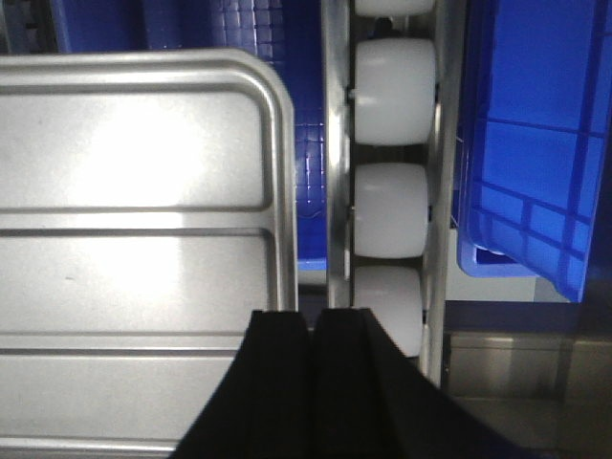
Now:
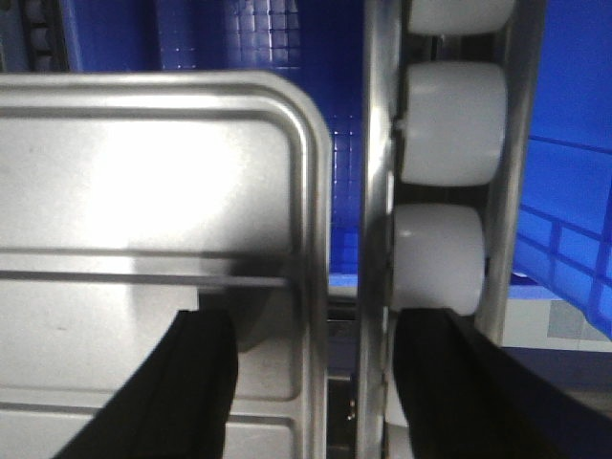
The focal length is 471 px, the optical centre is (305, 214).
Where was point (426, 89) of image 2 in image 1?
[371, 62]
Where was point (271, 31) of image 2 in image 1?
[255, 26]
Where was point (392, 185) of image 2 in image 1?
[348, 145]
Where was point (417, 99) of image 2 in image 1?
[364, 71]
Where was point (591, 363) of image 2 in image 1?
[540, 311]
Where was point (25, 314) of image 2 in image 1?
[36, 266]
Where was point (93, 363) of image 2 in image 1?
[96, 309]
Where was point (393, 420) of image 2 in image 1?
hidden
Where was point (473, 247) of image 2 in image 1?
[417, 196]
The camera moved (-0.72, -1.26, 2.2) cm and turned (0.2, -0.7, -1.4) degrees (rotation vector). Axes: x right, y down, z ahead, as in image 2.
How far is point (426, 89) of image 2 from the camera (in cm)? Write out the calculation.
Same point in image 1: (371, 62)
Lens distortion: small
With the camera's turn undone = (371, 62) rotated by (-0.2, 0.7, 1.4) degrees = (380, 65)
Disparity in x = 380 - 426 = -46 px
Pixels from centre = 380 - 305 = 75 px
Depth = (focal length * move right - pixels from centre * move ahead) / disparity = (471 * (-0.72) - 75 * 2.2) / (-46) = (-339.12 - 165) / (-46) = -504.12 / (-46) = 11.0 cm
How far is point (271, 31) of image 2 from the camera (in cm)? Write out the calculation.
Same point in image 1: (255, 26)
Lens distortion: small
With the camera's turn undone = (255, 26) rotated by (-0.2, 0.7, 1.4) degrees = (265, 27)
Disparity in x = 265 - 271 = -6 px, too small to triangulate
Depth by eye: about 63.3 cm
